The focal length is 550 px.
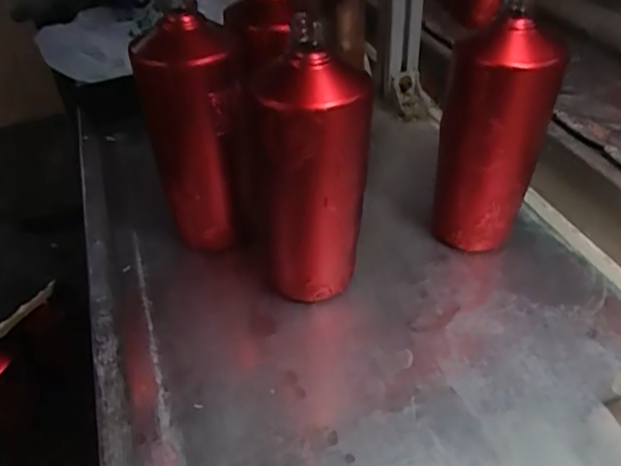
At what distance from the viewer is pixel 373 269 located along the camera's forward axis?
0.483 m

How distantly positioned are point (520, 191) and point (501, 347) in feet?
0.475

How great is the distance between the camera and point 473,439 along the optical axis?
14.37 inches

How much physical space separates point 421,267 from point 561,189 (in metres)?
0.203

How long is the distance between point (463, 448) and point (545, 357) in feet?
0.360

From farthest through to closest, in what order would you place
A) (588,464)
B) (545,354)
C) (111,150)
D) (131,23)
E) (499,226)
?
(131,23) > (111,150) > (499,226) > (545,354) > (588,464)

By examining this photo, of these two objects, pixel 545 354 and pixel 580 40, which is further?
pixel 580 40

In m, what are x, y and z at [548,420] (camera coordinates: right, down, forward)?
(0.166, 0.131, 0.377)

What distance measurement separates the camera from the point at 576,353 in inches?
16.69

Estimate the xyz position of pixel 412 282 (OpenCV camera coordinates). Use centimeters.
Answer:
(9.0, 4.3, 47.9)

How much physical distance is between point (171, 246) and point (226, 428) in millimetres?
212

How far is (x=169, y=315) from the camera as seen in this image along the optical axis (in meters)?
0.460

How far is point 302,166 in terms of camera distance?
372 millimetres

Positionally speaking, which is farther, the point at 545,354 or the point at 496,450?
the point at 545,354

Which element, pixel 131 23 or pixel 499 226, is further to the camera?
pixel 131 23

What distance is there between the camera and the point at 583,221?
56.3 cm

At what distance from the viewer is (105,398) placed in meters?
0.385

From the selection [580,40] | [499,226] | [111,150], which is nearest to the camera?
[499,226]

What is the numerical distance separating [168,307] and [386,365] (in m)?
0.191

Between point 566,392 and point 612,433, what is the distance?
0.130ft

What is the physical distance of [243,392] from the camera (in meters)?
0.397

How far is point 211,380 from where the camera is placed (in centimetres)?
40.3

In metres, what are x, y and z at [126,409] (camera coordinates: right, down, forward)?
(-0.127, 0.122, 0.378)
